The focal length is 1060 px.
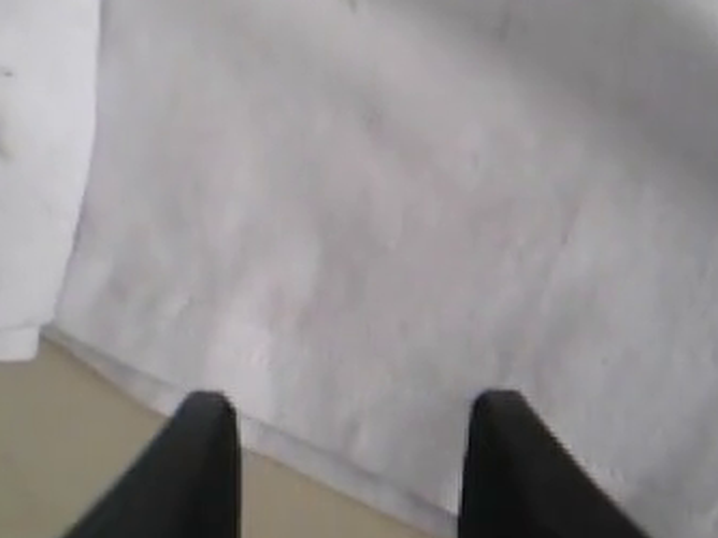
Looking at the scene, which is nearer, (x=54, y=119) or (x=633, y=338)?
(x=633, y=338)

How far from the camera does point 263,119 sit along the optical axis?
247 mm

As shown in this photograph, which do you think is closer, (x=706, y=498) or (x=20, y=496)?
(x=706, y=498)

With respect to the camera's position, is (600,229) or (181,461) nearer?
(181,461)

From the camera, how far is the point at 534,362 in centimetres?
21.5

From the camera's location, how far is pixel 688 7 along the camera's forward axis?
0.206m

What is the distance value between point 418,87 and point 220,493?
0.475ft

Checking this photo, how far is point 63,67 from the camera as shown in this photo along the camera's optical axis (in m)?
0.257

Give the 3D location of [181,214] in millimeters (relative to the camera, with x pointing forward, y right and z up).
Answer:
(255, -43, 13)

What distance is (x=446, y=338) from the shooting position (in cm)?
22.4

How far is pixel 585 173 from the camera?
213mm

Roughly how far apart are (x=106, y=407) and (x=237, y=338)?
4.0 centimetres

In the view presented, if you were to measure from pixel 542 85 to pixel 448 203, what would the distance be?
1.25 inches

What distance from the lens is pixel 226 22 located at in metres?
0.253

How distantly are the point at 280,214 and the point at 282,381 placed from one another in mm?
38

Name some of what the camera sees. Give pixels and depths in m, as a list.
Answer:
- shirt [532,143]: 0.218 m

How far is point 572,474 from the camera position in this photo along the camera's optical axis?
99mm

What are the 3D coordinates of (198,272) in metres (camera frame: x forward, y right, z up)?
(0.251, -0.038, -0.001)
